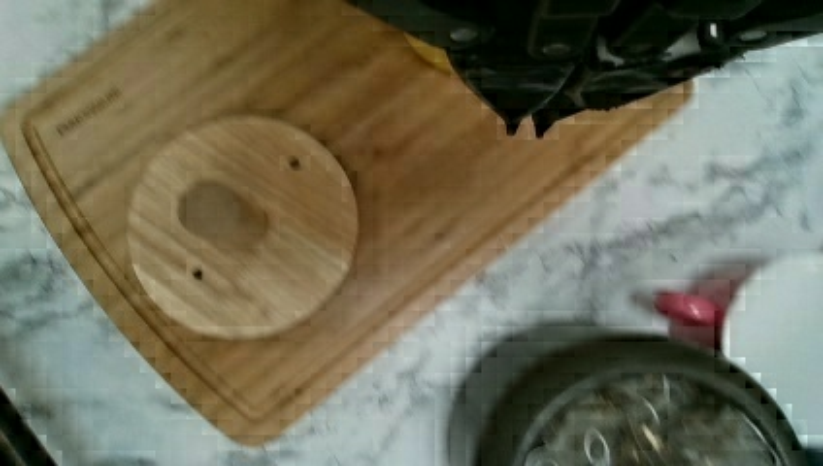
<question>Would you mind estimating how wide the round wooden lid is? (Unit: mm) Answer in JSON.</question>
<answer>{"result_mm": 141}</answer>
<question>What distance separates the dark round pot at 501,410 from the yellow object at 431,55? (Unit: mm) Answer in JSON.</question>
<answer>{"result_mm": 235}</answer>
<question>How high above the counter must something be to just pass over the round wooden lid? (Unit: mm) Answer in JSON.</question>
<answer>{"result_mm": 106}</answer>
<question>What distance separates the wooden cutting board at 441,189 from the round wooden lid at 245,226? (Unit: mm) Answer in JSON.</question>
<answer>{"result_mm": 137}</answer>
